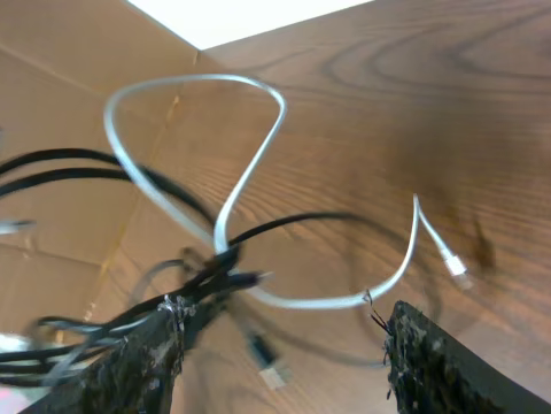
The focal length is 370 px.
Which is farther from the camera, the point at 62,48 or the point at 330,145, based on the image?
the point at 62,48

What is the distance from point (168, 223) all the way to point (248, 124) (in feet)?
0.881

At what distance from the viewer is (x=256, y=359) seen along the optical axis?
460mm

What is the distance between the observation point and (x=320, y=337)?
40.1 cm

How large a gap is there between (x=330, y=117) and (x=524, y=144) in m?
0.243

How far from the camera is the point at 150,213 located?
84.1 centimetres

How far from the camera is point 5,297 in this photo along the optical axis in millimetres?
819

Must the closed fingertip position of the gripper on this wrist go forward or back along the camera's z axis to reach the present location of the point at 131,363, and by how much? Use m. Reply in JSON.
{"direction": "back", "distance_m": 0.026}

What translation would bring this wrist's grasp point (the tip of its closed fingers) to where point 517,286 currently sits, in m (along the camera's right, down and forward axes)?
(0.186, 0.027, 0.190)

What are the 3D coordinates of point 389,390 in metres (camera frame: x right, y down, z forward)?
(0.101, 0.162, 0.330)

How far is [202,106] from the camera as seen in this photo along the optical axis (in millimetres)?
826

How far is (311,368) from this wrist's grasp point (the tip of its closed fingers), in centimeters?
33.5

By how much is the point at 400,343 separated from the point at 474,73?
36.7 cm

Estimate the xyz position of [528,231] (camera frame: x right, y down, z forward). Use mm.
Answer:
(198, 19, 291)

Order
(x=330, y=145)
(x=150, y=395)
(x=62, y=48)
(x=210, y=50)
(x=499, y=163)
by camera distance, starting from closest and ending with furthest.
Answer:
(x=150, y=395), (x=499, y=163), (x=330, y=145), (x=62, y=48), (x=210, y=50)

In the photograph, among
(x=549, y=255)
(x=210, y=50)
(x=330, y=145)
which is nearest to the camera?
(x=549, y=255)

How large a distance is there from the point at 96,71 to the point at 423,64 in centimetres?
71.2

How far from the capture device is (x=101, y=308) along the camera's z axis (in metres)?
0.877

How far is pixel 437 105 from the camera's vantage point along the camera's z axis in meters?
0.387

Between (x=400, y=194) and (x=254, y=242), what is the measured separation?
0.229 meters

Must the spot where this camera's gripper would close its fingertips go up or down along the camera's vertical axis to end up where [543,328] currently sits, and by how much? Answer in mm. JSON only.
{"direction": "down", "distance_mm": 52}

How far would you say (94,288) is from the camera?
931 millimetres

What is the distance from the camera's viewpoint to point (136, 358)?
71 mm

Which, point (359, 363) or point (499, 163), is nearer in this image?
point (499, 163)

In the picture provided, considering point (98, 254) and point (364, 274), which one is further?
point (98, 254)

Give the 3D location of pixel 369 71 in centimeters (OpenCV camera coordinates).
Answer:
(12.0, -17.4, 47.9)

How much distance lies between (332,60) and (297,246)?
0.277 metres
